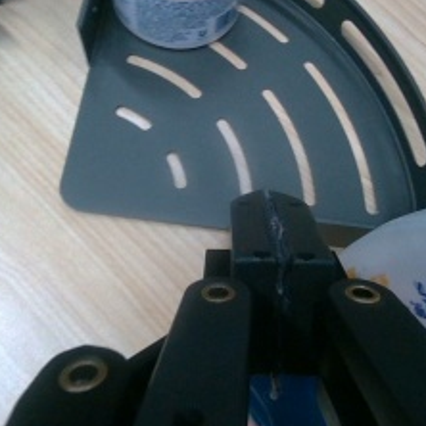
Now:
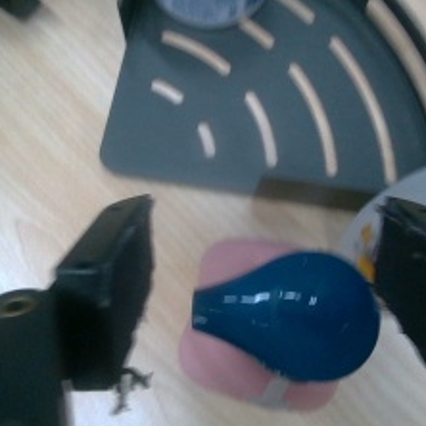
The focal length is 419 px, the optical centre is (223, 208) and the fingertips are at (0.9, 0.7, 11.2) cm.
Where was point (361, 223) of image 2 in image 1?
[349, 263]
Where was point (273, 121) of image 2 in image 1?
[246, 150]
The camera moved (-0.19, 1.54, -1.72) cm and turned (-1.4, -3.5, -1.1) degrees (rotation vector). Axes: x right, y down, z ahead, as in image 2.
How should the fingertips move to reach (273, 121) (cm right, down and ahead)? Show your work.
In image 1: (246, 150)
Lens distortion: small
With the camera's turn undone = (246, 150) rotated by (1.4, 3.5, 1.1) degrees = (273, 140)
Disparity in y = 140 - 121 = 19 px
Pixels from centre = 140 - 208 = -68 px
Depth = (focal length * move down - pixels from centre * move ahead) / disparity = (419 * 1.54 - (-68) * (-1.72)) / 19 = (645.26 - 116.96) / 19 = 528.3 / 19 = 27.8 cm
Right of the camera = (x - centre x) * depth / focal length = (273 - 223) * 27.8 / 419 = 3.3 cm
Down from the camera = (y - centre y) * depth / focal length = (121 - 208) * 27.8 / 419 = -5.8 cm
Offset = (right, down, depth) - fingertips = (3.3, -5.8, 27.8) - (0.9, 0.7, 11.2) = (2.4, -6.5, 16.6) cm
If I closed now, would that point be between the fingertips? no
